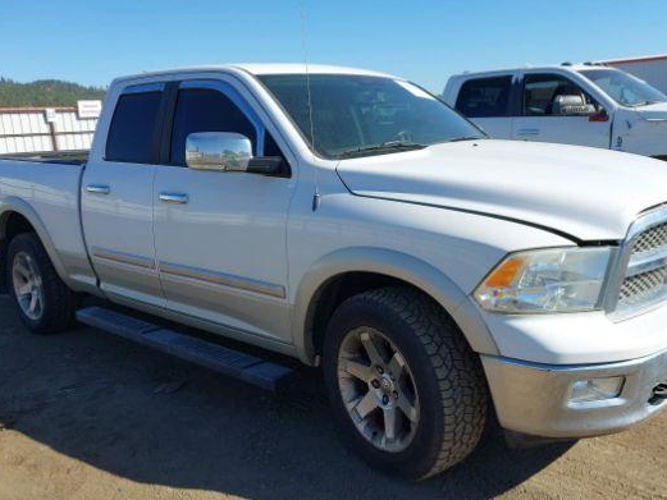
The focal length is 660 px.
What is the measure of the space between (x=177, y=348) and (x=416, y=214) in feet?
6.29

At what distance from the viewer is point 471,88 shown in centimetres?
924

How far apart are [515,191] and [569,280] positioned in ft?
1.55

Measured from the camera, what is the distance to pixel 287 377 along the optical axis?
137 inches

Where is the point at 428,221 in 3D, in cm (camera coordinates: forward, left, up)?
(279, -40, 12)

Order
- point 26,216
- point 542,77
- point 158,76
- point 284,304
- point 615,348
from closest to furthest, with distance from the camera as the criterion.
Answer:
1. point 615,348
2. point 284,304
3. point 158,76
4. point 26,216
5. point 542,77

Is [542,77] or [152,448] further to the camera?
[542,77]

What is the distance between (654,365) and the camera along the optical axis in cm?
254

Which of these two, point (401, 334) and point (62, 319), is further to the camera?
point (62, 319)

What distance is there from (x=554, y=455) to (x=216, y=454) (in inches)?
68.4

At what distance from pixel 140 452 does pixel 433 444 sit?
166 centimetres

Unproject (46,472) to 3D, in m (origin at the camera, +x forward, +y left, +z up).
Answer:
(3.44, 1.47, -1.14)

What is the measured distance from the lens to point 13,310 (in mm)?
6612

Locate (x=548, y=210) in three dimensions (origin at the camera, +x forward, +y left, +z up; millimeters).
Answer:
(2664, -875, 162)

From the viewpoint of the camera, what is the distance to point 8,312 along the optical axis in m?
6.53

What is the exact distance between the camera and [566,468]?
123 inches

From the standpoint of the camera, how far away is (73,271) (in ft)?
17.0

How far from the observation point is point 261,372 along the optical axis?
3540 millimetres

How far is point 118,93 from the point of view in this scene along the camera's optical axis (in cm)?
480

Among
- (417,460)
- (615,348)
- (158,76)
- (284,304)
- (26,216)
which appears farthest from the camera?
(26,216)

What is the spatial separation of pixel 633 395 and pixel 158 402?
2.84 m

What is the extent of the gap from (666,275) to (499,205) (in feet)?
2.94

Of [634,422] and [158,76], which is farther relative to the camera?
[158,76]
